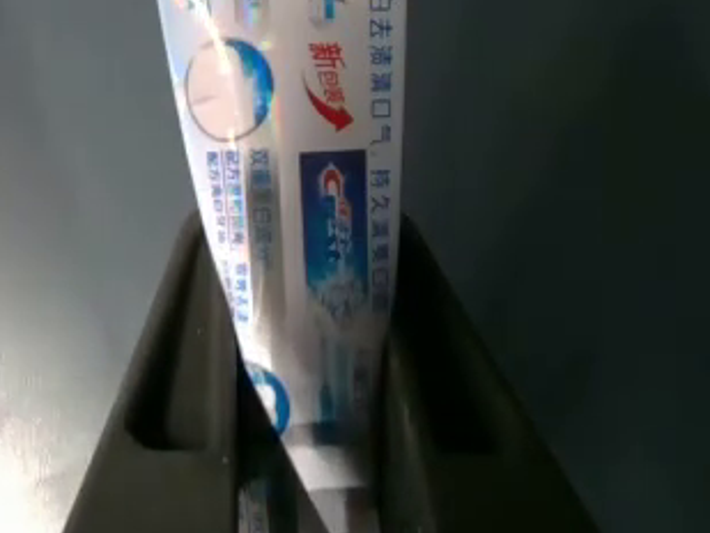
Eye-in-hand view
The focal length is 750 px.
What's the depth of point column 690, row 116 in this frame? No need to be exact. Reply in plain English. The depth is 23 cm.
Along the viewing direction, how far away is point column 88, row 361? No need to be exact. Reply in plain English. Approximately 17 cm.
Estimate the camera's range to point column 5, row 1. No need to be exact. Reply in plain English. Approximately 20 cm.
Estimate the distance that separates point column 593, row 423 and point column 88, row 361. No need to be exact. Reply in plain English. Just about 12 cm.
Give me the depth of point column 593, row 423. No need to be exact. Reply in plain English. That's 20 cm.
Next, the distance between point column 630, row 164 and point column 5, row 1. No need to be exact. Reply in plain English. About 18 cm, straight-line.
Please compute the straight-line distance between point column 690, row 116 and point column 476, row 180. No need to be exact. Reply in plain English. That's roughly 6 cm.
